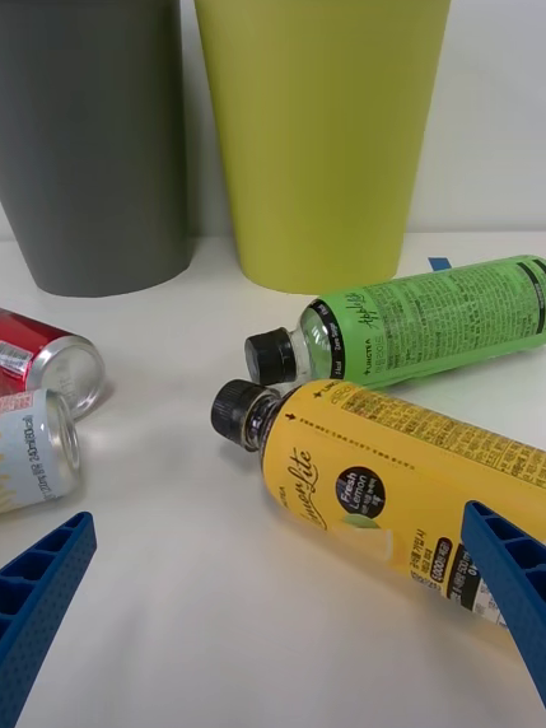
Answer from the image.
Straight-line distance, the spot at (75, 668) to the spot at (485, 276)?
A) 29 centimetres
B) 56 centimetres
A
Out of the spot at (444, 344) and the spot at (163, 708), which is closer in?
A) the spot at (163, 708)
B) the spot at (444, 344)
A
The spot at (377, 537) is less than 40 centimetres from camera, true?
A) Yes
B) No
A
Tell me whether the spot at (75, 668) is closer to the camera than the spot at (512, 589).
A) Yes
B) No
B
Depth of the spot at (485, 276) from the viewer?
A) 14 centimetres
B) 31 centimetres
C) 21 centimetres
B
